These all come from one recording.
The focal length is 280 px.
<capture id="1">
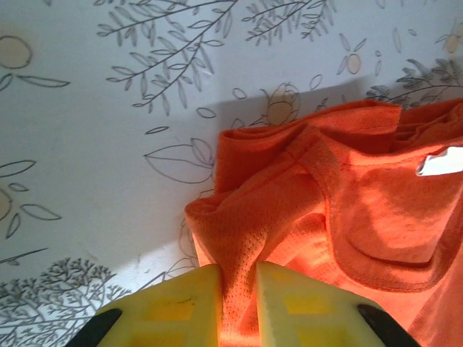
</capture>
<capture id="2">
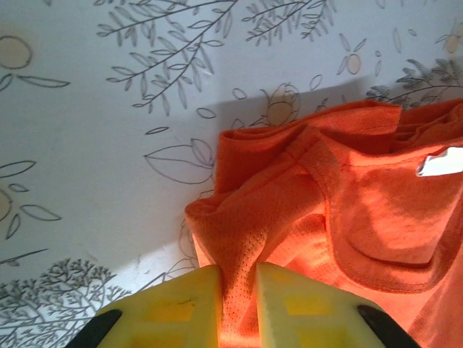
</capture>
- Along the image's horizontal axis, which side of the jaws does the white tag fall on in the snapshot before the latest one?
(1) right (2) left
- 1
